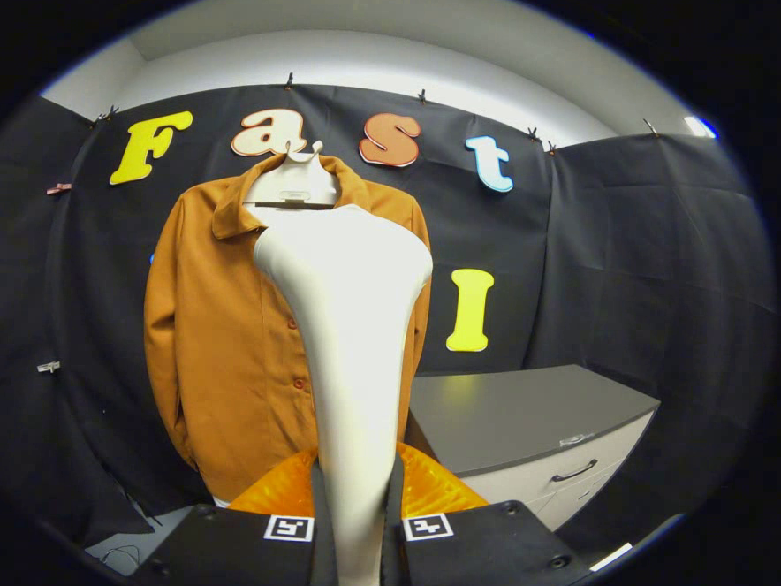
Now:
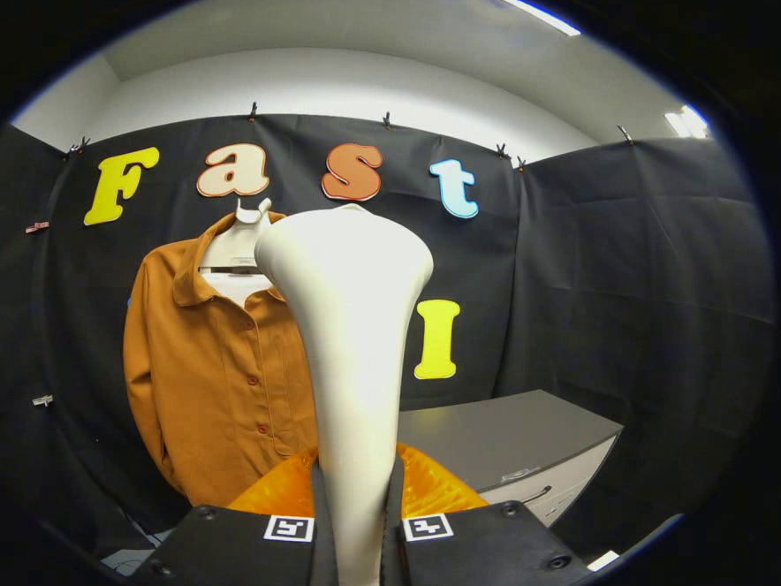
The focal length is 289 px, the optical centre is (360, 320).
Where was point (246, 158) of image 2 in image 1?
[282, 122]
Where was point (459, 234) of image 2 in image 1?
[494, 206]
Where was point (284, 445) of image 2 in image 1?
hidden
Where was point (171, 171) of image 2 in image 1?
[205, 132]
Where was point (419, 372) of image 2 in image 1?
[451, 343]
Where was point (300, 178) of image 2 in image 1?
[338, 141]
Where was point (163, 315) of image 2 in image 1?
[197, 251]
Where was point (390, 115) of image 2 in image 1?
[425, 92]
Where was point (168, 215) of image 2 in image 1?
[200, 172]
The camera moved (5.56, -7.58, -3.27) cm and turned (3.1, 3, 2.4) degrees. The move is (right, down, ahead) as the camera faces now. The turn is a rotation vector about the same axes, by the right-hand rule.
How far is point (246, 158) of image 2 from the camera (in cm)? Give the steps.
Same point in image 1: (282, 122)
Lens distortion: too large to triangulate
Depth ≈ 74.3 cm
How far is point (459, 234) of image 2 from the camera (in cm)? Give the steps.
Same point in image 1: (494, 206)
Lens distortion: too large to triangulate
Depth ≈ 95.3 cm
